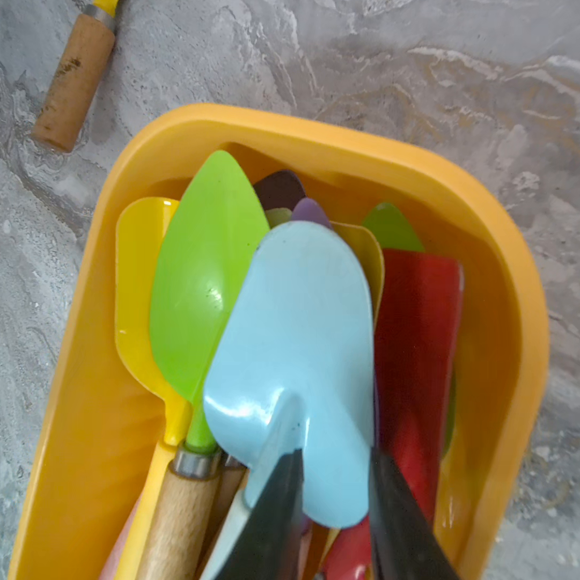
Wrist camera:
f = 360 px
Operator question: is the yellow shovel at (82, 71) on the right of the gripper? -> no
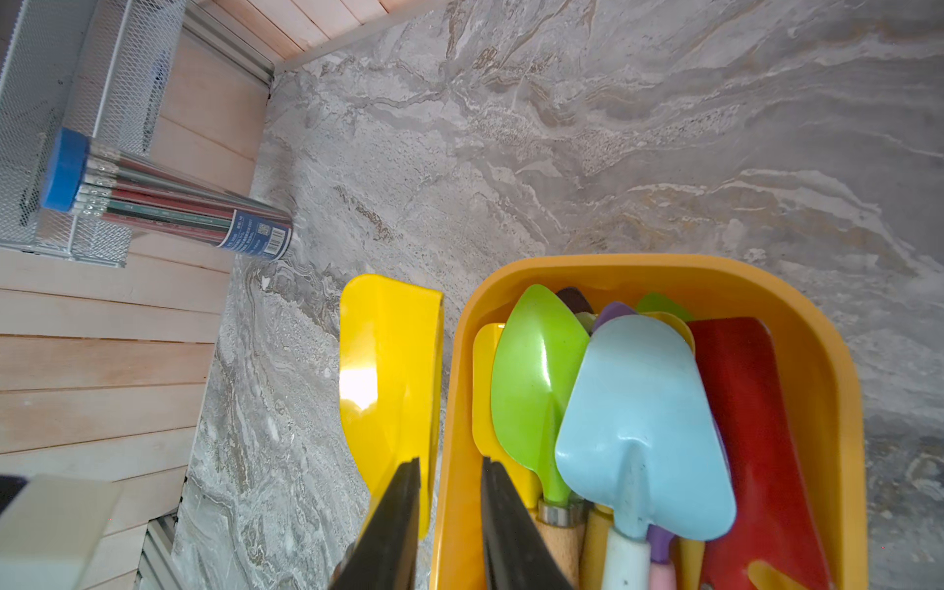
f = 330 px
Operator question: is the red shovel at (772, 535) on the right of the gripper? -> yes
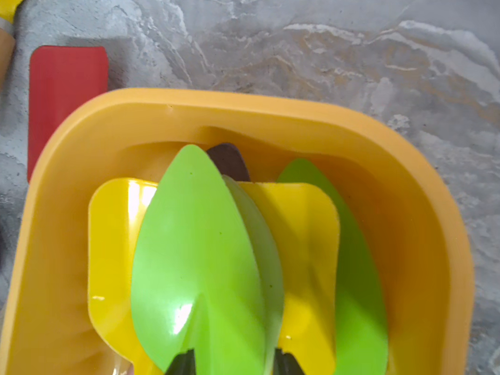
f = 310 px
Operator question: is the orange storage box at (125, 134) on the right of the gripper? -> no
